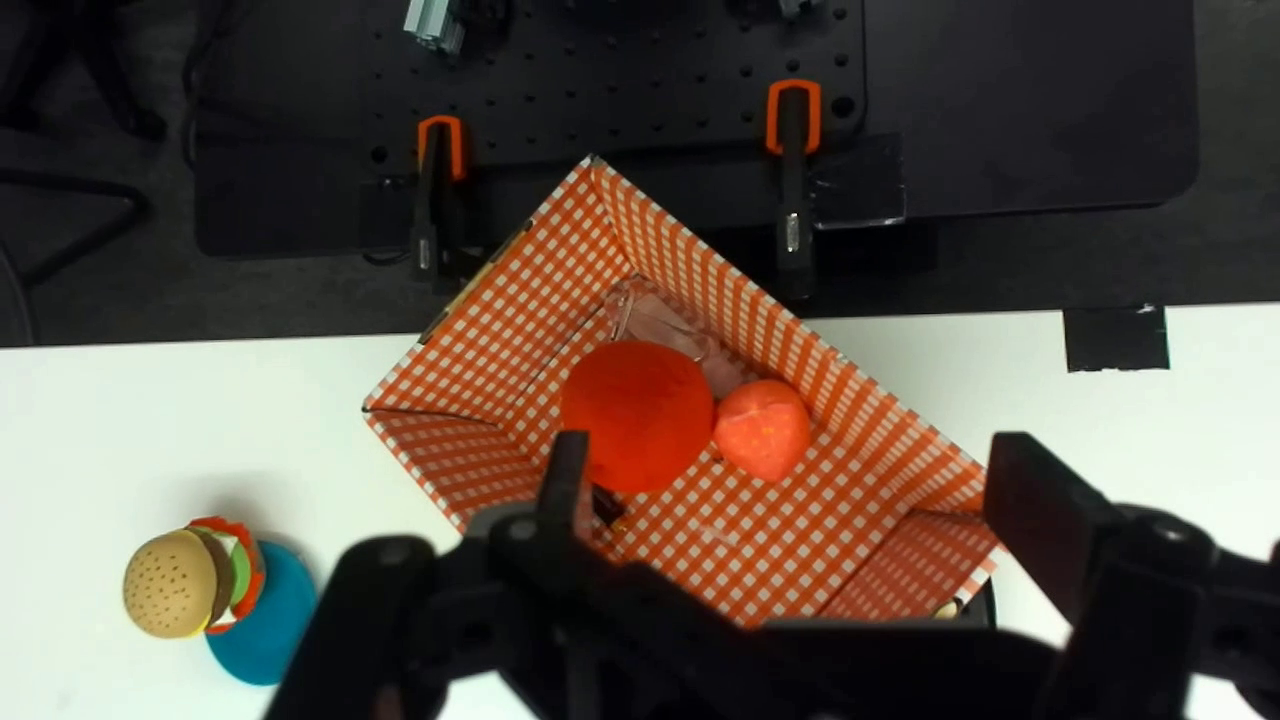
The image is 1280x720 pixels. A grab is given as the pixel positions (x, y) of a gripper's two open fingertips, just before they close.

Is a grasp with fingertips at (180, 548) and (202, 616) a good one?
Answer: No

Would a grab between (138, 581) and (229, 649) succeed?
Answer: Yes

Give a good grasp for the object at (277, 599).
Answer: [[173, 526], [210, 639]]

